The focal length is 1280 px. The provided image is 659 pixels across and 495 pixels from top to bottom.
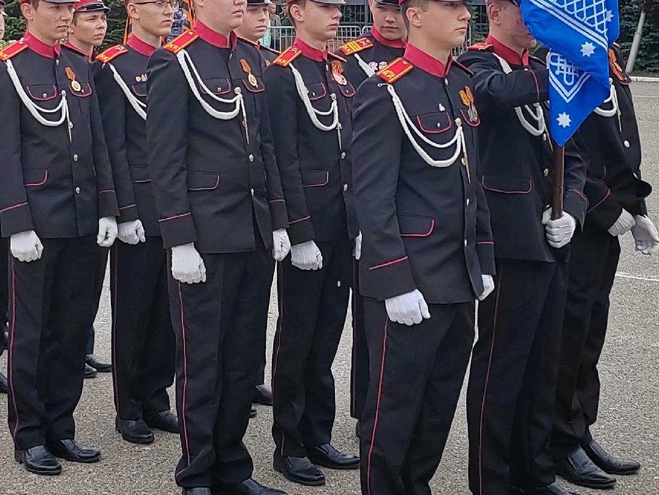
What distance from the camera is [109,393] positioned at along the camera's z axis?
6.85m

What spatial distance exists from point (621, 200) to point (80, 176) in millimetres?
2406

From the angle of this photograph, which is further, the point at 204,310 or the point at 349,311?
the point at 349,311

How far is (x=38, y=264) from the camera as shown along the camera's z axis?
571 cm

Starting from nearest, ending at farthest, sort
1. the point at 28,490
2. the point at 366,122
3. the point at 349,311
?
1. the point at 366,122
2. the point at 28,490
3. the point at 349,311

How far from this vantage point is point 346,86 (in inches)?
246

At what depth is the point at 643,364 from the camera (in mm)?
7022

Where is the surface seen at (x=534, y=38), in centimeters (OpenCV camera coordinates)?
(78, -79, 486)

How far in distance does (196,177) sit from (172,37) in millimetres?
1510

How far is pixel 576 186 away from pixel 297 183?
3.98 feet

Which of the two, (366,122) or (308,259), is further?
(308,259)

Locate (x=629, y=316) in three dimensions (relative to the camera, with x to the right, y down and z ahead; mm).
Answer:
(1854, 417, 8060)

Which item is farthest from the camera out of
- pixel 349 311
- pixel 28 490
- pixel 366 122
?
pixel 349 311

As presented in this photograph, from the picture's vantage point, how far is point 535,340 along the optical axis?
16.7 ft

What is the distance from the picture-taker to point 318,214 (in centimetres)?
582

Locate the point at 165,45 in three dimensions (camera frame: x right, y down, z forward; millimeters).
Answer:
(-698, -857, 5387)

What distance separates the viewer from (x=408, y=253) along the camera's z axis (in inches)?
176

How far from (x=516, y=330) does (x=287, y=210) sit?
1145 mm

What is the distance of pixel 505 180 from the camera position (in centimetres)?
490

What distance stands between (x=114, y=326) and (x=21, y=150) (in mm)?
972

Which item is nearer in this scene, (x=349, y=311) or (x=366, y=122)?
(x=366, y=122)

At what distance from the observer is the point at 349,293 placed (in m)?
6.02

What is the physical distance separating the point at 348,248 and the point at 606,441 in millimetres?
1423
